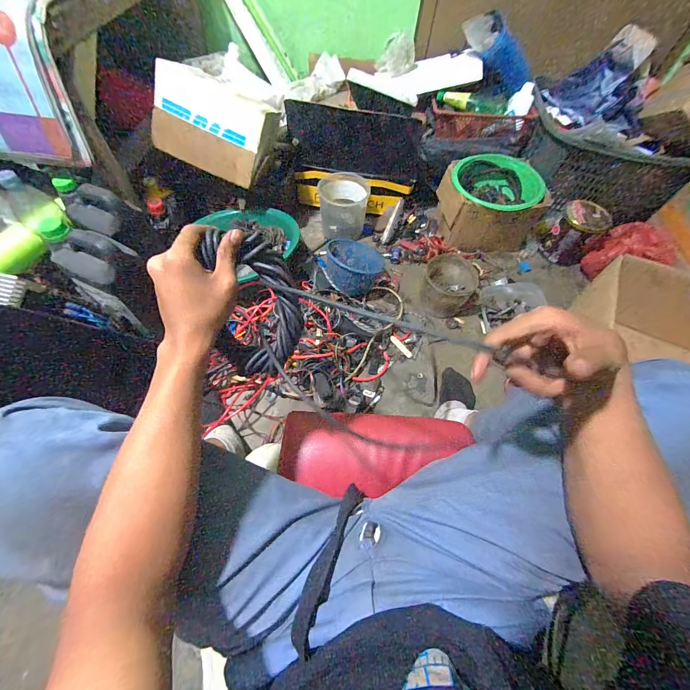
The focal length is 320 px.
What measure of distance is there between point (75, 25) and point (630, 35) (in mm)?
1397

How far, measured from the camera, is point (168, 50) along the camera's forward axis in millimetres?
960

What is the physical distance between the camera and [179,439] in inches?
11.94

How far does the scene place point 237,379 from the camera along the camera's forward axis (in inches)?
31.46

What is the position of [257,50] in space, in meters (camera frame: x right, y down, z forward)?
(-0.264, -0.887, 0.958)

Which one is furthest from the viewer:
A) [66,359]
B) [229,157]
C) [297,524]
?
[229,157]

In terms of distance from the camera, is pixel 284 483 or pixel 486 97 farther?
pixel 486 97

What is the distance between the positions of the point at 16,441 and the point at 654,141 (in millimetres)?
1407

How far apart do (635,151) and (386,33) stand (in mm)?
813

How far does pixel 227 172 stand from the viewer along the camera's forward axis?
2.828ft

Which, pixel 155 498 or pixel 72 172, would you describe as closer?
pixel 155 498

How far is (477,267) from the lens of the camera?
1.035m

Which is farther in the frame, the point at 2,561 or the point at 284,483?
the point at 284,483

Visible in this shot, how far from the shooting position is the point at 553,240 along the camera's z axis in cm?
105.0

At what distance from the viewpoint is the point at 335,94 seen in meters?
1.015

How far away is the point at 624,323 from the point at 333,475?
0.999 m

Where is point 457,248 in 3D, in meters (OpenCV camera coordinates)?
(0.385, -0.332, 1.094)

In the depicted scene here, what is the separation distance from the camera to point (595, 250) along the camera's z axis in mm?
1005

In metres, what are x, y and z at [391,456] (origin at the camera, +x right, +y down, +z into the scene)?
(0.079, 0.192, 0.547)

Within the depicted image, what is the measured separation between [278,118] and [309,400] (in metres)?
0.837

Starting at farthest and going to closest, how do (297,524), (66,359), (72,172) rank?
(72,172) > (66,359) > (297,524)

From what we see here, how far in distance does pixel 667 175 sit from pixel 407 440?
1010 mm

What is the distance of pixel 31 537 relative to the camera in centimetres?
28.2
